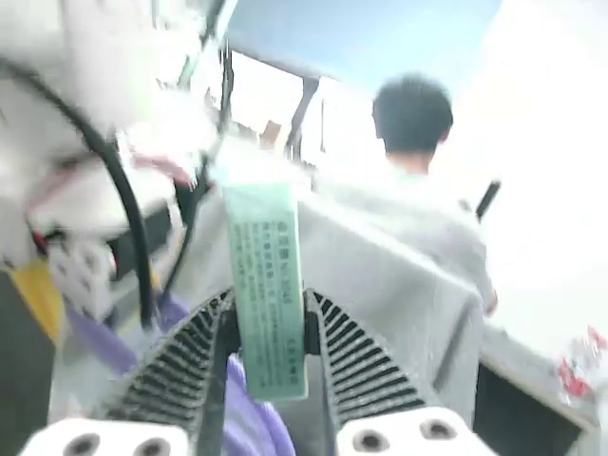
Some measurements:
Jaw opening for the pale green eraser at 260,209 in cm? -> 1.7 cm
The pale green eraser at 260,209 — depth in cm? -> 10.8 cm
